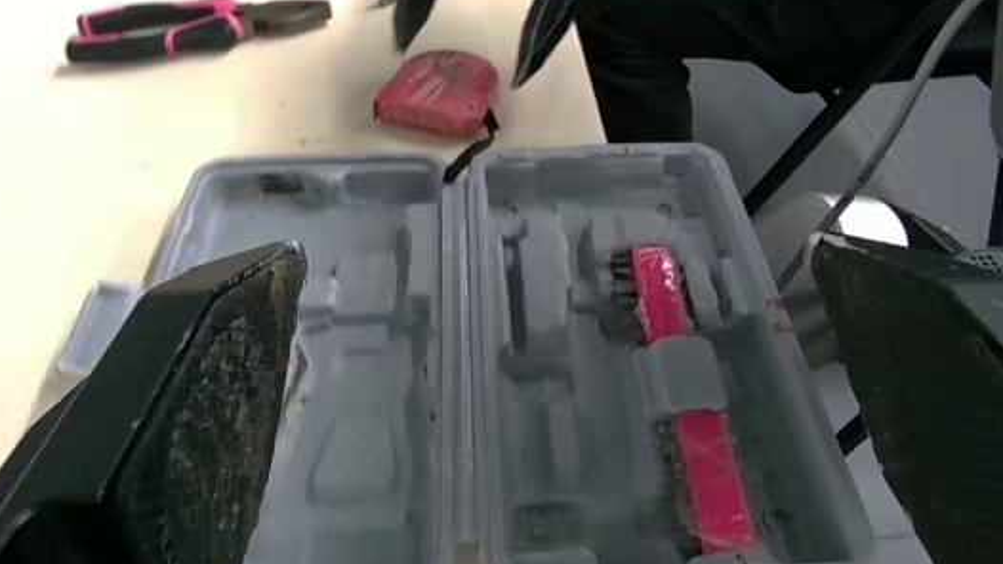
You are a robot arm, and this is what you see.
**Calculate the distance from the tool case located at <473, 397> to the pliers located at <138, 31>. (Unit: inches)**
around 13.0 inches

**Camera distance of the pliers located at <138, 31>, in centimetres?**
around 45.0 centimetres

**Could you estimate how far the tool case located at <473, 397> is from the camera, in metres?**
around 0.256 metres

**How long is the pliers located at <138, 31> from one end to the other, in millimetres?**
around 147 millimetres

